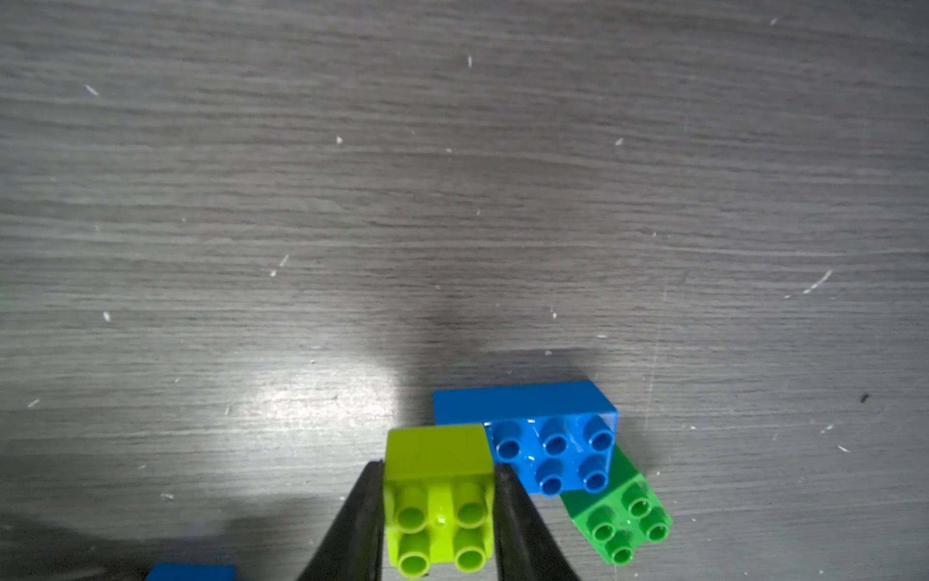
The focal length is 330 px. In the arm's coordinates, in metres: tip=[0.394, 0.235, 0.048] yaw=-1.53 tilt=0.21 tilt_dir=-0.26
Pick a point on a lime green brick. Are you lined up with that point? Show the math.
Lime green brick: pixel (441, 523)
Spot straight below the gripper: (451, 478)
Gap right in the picture ~ -0.003 m
Gap up in the picture ~ -0.005 m
Picture right, in the arm's axes = (cos(yaw), sin(yaw)) = (cos(-1.53), sin(-1.53)) = (0.041, -0.999)
Picture up, in the arm's axes = (-sin(yaw), cos(yaw)) = (0.999, 0.041)
Move = gap right * picture right + gap up * picture up = -0.003 * (0.041, -0.999) + (-0.005) * (0.999, 0.041) = (-0.005, 0.003) m
Target = tip + move = (0.394, 0.235) + (-0.005, 0.003) = (0.389, 0.238) m
Distance to move = sqrt((-0.005)**2 + 0.003**2) = 0.006 m
Lined up (within 0.02 m)? 0.006 < 0.02, so yes
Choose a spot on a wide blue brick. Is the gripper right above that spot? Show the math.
Wide blue brick: pixel (522, 403)
Spot straight below the gripper: (451, 478)
Gap right in the picture ~ 0.026 m
Gap up in the picture ~ 0.009 m
Picture right, in the arm's axes = (cos(yaw), sin(yaw)) = (cos(-1.53), sin(-1.53)) = (0.041, -0.999)
Picture up, in the arm's axes = (-sin(yaw), cos(yaw)) = (0.999, 0.041)
Move = gap right * picture right + gap up * picture up = 0.026 * (0.041, -0.999) + 0.009 * (0.999, 0.041) = (0.010, -0.026) m
Target = tip + move = (0.394, 0.235) + (0.010, -0.026) = (0.404, 0.209) m
Distance to move = sqrt(0.010**2 + (-0.026)**2) = 0.028 m
Lined up (within 0.02 m)? 0.028 >= 0.02, so no
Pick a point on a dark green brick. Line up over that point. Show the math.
Dark green brick: pixel (622, 523)
Spot straight below the gripper: (451, 478)
Gap right in the picture ~ 0.068 m
Gap up in the picture ~ -0.039 m
Picture right, in the arm's axes = (cos(yaw), sin(yaw)) = (cos(-1.53), sin(-1.53)) = (0.041, -0.999)
Picture up, in the arm's axes = (-sin(yaw), cos(yaw)) = (0.999, 0.041)
Move = gap right * picture right + gap up * picture up = 0.068 * (0.041, -0.999) + (-0.039) * (0.999, 0.041) = (-0.036, -0.070) m
Target = tip + move = (0.394, 0.235) + (-0.036, -0.070) = (0.358, 0.165) m
Distance to move = sqrt((-0.036)**2 + (-0.070)**2) = 0.079 m
Already lined up (within 0.02 m)? 0.079 >= 0.02, so no
